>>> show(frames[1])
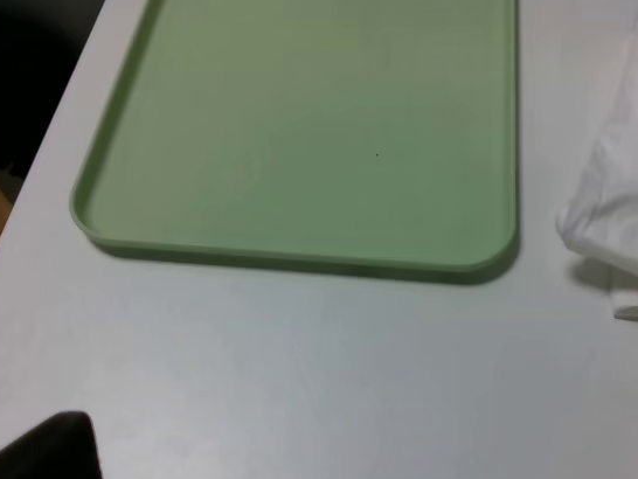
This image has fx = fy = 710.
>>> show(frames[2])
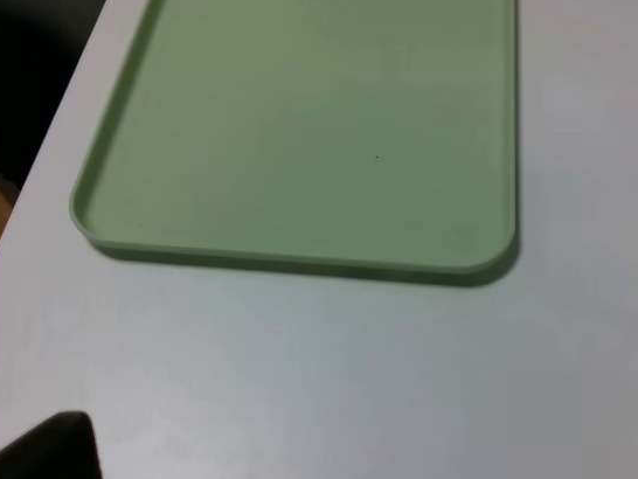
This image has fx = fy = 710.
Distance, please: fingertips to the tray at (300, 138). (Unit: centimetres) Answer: It measures 35.5 cm.
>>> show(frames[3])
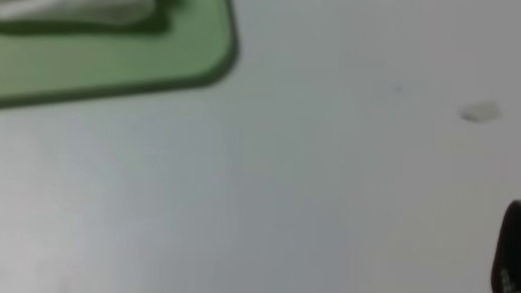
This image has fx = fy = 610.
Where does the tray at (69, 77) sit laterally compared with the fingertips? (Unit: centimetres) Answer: 10.4 cm left, more or less.
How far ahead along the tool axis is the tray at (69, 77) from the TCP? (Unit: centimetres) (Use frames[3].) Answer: The tray at (69, 77) is 30.2 cm ahead.
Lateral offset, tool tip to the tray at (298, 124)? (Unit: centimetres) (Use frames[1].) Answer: It comes to 4.4 cm left.
